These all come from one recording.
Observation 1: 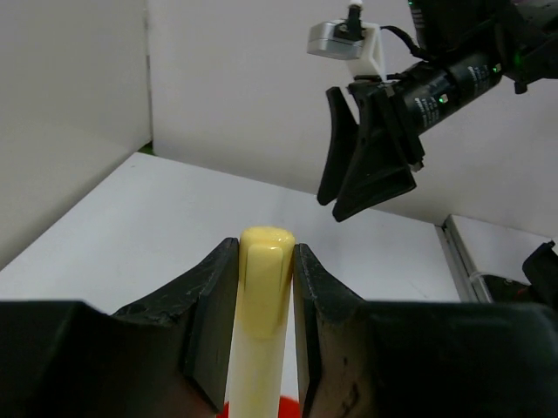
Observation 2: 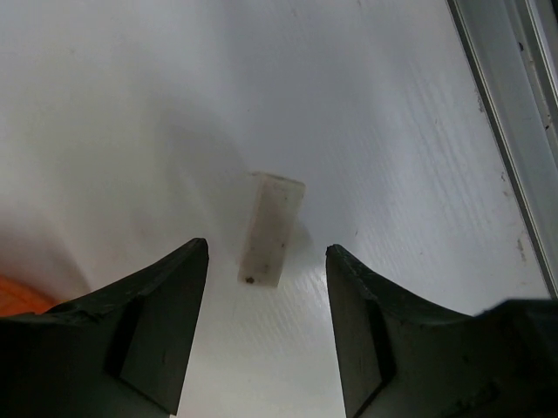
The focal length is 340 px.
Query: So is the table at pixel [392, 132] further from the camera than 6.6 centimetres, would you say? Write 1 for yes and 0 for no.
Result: 1
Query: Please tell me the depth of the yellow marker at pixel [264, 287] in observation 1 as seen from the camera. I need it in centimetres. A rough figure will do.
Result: 14 centimetres
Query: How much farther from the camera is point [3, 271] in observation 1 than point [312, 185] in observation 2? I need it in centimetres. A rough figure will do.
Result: 30 centimetres
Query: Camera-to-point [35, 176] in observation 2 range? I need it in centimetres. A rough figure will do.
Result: 17 centimetres
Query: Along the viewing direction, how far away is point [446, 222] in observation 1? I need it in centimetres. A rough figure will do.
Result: 80 centimetres
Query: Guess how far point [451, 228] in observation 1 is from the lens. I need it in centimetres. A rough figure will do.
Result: 78 centimetres
